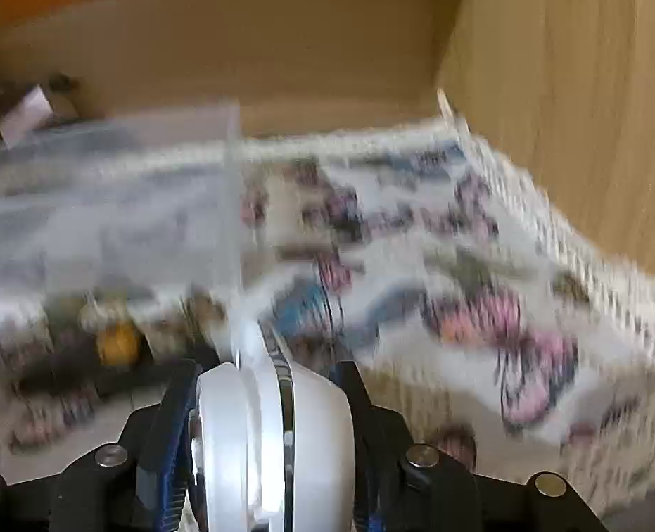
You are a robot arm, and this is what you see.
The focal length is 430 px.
The white gadget at pixel <274, 457> appears at a camera distance of 0.075 m.
Point <404, 396> lies at roughly 0.180 m from the camera.
The camera is separated from point <283, 57> by 0.447 m.
How much farther point <75, 82> is than point <595, 353> from the camera: 0.226 m.
